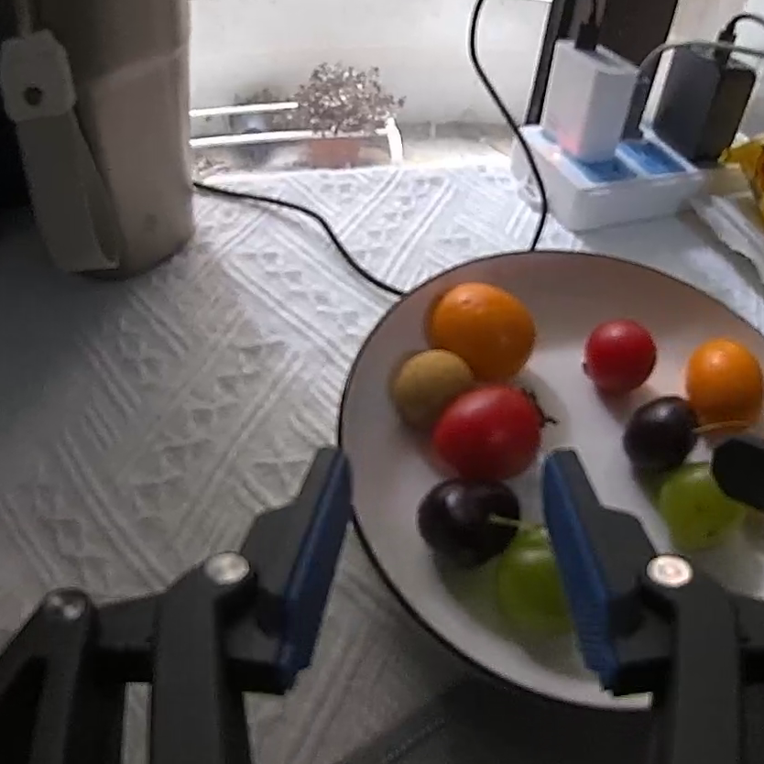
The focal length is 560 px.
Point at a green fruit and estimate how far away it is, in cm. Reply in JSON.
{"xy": [530, 591], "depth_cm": 12.8}
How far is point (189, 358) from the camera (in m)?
0.203
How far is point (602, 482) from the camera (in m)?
0.181
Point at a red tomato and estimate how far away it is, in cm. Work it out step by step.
Pixel: (487, 432)
Opposite edges: (431, 433), (541, 433)
Size in pixels = 541 - 431 = 110 px
Actual size ≈ 3.3 cm
Distance from the camera = focal length × actual size / size in pixels = 560 × 3.3 / 110 = 16.8 cm
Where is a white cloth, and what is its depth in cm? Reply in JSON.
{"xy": [80, 431], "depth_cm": 17.2}
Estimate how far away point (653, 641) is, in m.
0.067
